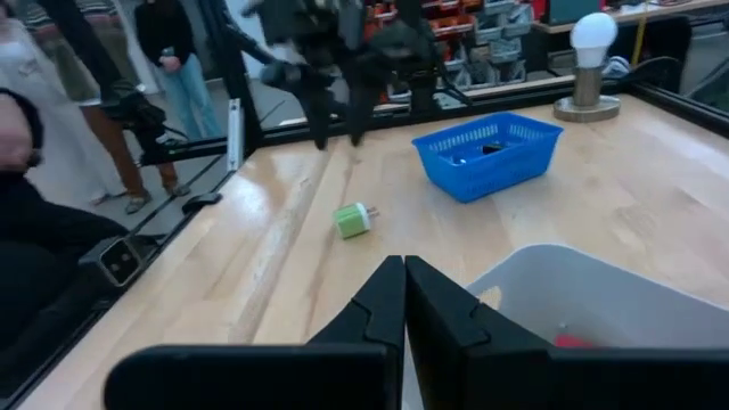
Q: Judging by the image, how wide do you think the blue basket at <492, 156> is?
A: Around 16.7 centimetres.
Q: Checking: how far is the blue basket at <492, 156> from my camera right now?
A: Around 41.3 centimetres.
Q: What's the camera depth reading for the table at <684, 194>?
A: Around 37.4 centimetres.
